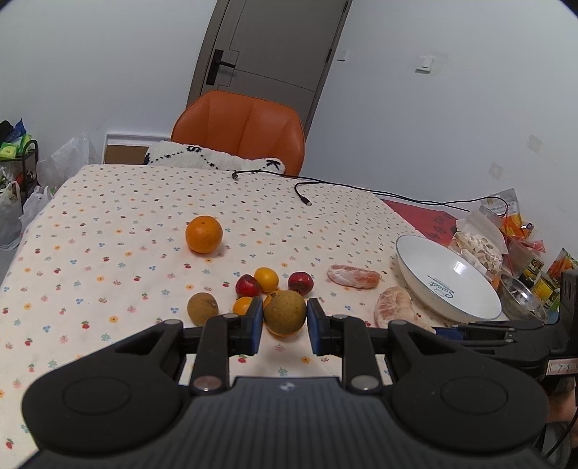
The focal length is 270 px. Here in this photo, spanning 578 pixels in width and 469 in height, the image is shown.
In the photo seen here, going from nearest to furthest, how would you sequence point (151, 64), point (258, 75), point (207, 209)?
point (207, 209) < point (151, 64) < point (258, 75)

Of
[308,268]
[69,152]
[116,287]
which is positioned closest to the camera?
[116,287]

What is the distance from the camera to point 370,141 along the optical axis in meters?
1.356

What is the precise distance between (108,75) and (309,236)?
63.71 inches

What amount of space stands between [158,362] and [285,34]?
1.915 m

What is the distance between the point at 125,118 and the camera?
1306 millimetres

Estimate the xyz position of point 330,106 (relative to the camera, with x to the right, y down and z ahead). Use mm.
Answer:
(292, -906, 1645)

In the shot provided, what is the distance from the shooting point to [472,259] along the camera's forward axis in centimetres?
45.5

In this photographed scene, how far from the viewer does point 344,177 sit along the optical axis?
5.076 feet

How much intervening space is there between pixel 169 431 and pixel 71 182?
45.7cm

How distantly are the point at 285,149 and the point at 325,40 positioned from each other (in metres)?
1.272

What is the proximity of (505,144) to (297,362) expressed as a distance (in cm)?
106.1

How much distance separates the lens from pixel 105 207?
1.001 feet

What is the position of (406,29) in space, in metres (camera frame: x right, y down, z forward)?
(0.652, -1.160, 1.024)

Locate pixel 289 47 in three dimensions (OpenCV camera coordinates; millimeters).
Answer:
(16, -1287, 1451)

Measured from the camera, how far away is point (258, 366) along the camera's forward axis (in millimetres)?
192

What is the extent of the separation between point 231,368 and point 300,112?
1881mm

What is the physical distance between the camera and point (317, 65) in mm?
1595

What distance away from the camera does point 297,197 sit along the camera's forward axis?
536 mm

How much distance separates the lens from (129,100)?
1255mm

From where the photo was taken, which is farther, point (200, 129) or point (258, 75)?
point (258, 75)

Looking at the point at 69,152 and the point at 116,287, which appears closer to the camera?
the point at 116,287

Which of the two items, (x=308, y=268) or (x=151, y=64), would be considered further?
(x=151, y=64)
